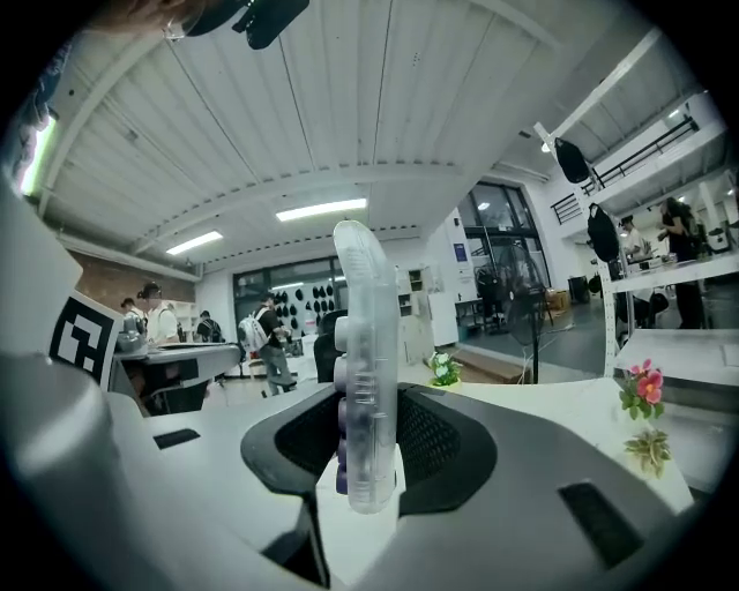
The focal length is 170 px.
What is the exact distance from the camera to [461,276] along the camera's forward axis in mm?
3789

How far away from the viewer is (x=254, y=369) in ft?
10.555

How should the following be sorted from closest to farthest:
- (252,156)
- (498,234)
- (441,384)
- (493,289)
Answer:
(441,384) → (252,156) → (493,289) → (498,234)

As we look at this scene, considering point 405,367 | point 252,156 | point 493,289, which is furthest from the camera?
point 493,289

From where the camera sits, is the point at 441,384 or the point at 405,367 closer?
the point at 441,384

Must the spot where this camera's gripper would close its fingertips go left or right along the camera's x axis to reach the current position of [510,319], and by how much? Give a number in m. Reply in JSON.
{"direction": "right", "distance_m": 1.161}

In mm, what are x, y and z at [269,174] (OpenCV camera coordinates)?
(-1216, -1494, 1666)

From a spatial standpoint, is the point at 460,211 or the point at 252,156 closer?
the point at 252,156

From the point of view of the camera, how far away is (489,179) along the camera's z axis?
432.9 cm

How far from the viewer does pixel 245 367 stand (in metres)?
3.277

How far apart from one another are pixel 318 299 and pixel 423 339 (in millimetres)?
2450

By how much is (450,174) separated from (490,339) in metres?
2.735

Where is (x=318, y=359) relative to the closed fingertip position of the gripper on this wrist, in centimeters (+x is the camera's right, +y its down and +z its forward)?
(-28.6, 29.0, 81.7)

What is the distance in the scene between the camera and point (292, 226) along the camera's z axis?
297.2 cm

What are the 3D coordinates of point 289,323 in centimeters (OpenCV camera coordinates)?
(-188.6, 58.8, 380.8)

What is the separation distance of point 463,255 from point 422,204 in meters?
1.771

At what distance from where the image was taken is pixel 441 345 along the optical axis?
10.242 feet

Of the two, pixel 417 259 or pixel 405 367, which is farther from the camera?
pixel 417 259

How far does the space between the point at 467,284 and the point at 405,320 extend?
6.062 feet

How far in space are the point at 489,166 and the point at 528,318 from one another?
189.4 centimetres

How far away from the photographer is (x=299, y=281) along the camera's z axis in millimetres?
3923

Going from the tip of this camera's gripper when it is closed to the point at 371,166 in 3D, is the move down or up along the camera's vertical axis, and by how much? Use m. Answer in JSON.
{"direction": "up", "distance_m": 1.679}

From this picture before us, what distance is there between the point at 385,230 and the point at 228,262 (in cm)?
383.6

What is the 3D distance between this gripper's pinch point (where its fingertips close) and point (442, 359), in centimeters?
49.6

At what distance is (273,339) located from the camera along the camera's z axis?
2.111 meters

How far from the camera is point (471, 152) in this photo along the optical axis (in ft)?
5.331

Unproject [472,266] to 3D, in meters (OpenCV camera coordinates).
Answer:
(2.497, -0.793, 3.856)
